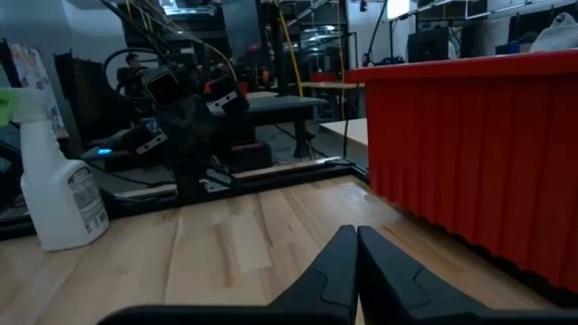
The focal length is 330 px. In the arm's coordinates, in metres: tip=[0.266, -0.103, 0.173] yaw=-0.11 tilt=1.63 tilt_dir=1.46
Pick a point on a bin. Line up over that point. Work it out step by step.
Bin: at (508, 132)
Going straight down, the gripper lands: below the picture
Error right in the picture ~ 0.158 m
Error up in the picture ~ 0.203 m
Picture right, in the arm's axes = (cos(yaw), sin(yaw)) = (cos(-0.11), sin(-0.11)) = (0.994, -0.110)
Picture up, in the arm's axes = (-sin(yaw), cos(yaw)) = (0.110, 0.994)
Move = error right * picture right + error up * picture up = 0.158 * (0.994, -0.110) + 0.203 * (0.110, 0.994) = (0.179, 0.184) m
New position = tip + move = (0.266, -0.103) + (0.179, 0.184) = (0.445, 0.081) m
Length of the move = sqrt(0.179**2 + 0.184**2) = 0.257 m
Lined up to begin with (within 0.02 m)? 0.257 >= 0.02, so no
